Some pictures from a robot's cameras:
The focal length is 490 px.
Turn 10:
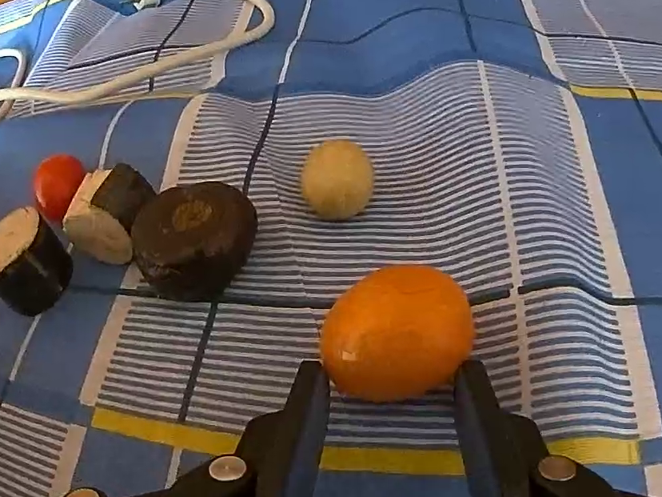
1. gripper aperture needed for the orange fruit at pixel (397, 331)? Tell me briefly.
Around 3.8 cm across.
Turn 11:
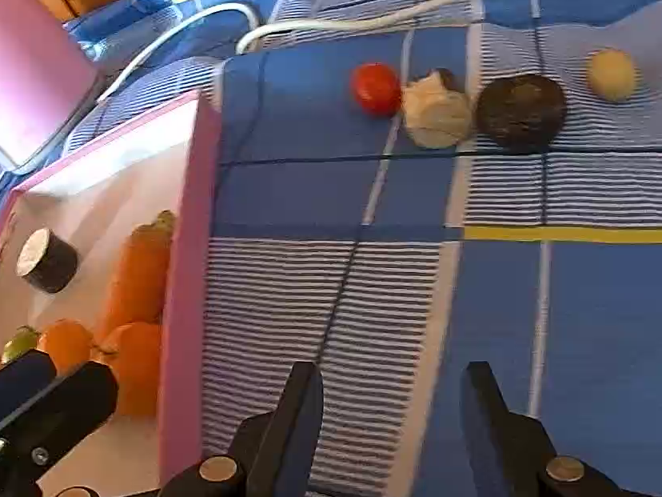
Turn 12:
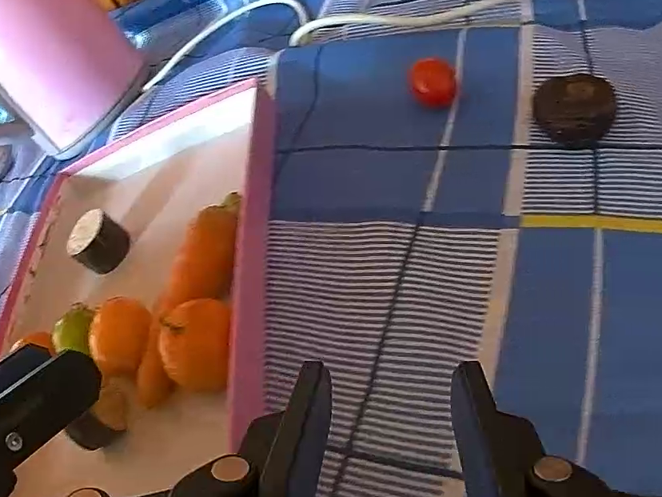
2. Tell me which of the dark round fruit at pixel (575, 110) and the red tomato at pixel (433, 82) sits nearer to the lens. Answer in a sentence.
Pretty sure it's the dark round fruit.
